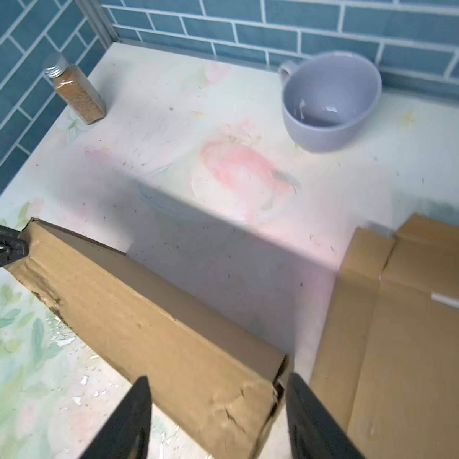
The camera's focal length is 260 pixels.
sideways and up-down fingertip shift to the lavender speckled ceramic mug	Right 174 mm; up 103 mm
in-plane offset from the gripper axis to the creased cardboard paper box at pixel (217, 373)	Right 3 mm; down 62 mm
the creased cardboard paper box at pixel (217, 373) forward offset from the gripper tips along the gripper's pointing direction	54 mm
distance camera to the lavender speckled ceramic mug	373 mm
